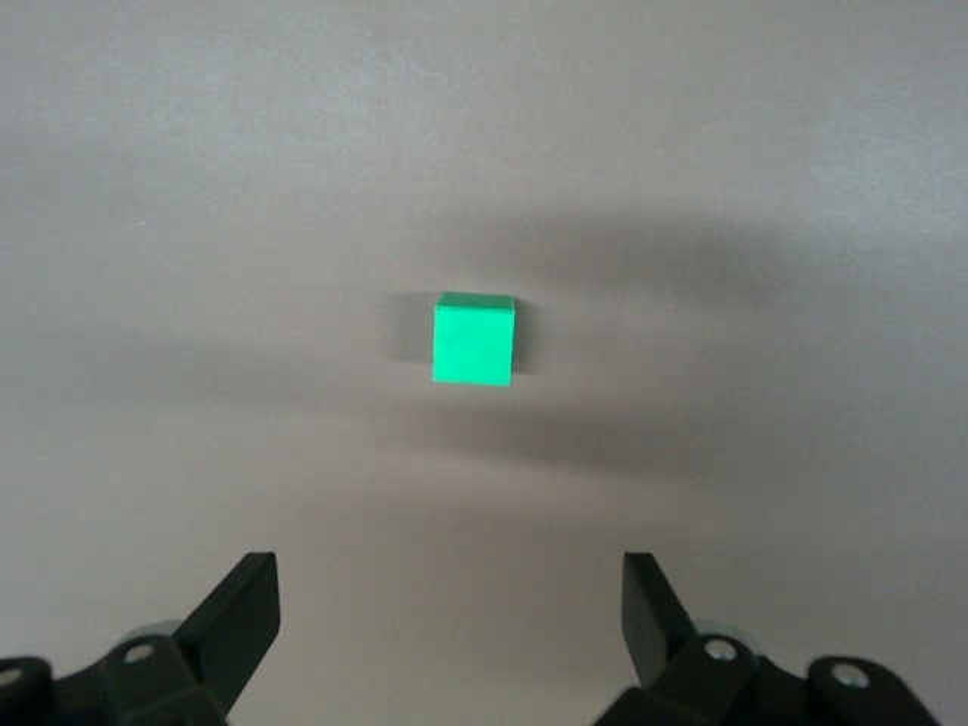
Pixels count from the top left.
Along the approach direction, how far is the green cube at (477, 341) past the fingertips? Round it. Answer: 9 cm forward.
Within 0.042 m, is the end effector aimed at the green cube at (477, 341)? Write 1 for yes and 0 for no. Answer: 0
